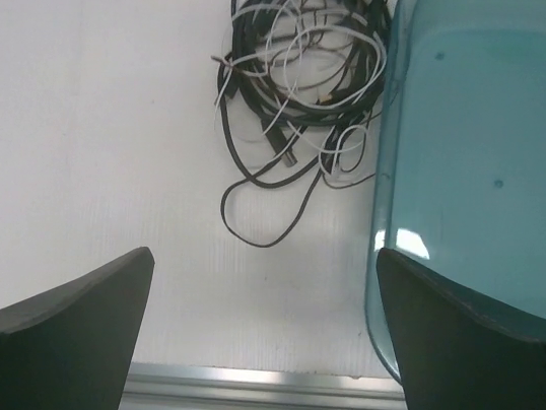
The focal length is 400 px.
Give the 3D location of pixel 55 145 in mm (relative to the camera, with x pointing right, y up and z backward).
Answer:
(-225, 62, -403)

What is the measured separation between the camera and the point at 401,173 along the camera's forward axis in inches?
14.73

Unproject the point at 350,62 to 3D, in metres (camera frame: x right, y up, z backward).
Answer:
(0.074, 0.138, -0.386)

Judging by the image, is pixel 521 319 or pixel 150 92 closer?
pixel 521 319

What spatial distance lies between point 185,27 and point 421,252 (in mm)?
321

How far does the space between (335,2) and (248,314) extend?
316 mm

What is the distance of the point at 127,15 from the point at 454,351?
43.7 centimetres

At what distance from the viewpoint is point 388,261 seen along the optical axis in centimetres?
14.0

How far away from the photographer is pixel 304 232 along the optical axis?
0.391 meters

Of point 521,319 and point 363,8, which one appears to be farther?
point 363,8

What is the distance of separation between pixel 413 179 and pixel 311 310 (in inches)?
6.21

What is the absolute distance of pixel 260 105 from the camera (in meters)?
0.382

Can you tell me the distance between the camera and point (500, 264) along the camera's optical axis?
37.1 centimetres

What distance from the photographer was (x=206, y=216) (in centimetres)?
39.3

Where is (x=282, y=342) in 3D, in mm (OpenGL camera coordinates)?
(9, -133, -387)

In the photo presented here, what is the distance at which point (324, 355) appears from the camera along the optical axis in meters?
0.382

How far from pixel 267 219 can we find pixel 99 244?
6.73 inches

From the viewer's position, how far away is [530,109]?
376 millimetres

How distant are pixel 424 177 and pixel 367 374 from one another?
0.194m

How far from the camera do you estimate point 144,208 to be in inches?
15.58
